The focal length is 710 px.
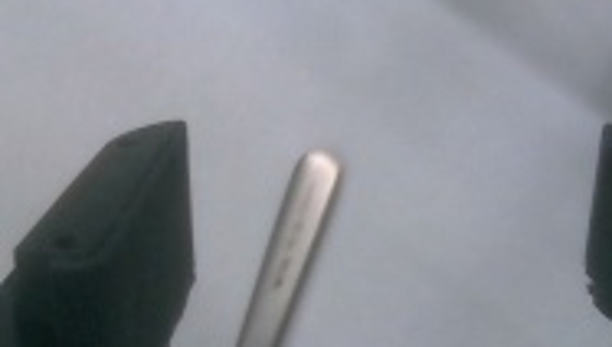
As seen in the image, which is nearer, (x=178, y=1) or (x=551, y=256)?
(x=551, y=256)

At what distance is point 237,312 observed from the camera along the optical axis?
19.4cm

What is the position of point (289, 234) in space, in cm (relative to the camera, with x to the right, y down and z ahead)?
(-0.4, 1.6, 19.5)

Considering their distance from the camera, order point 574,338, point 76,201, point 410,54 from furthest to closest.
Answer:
1. point 410,54
2. point 574,338
3. point 76,201

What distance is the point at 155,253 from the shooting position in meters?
0.085

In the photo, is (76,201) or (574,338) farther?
(574,338)

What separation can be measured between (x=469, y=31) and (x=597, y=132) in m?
0.044

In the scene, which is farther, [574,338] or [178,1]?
[178,1]

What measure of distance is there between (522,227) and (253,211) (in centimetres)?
7.2

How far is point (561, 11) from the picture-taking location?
19.3cm

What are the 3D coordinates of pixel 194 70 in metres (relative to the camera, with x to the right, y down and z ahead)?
(-0.032, -0.031, 0.209)

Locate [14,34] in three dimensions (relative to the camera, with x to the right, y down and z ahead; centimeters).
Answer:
(-9.1, -4.4, 22.2)

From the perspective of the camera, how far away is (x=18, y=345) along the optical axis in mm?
70

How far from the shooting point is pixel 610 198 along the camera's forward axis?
0.306ft

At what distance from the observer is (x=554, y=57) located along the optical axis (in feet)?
0.627

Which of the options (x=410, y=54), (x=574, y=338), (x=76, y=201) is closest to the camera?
(x=76, y=201)

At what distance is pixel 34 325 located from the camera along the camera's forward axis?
6.9 cm

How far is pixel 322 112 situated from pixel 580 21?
2.99 inches

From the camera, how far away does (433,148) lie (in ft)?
0.632

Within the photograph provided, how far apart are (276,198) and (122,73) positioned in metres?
0.061

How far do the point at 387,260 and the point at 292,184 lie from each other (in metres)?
0.033

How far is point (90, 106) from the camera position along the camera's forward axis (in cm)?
21.3

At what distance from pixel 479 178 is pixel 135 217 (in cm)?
12.9
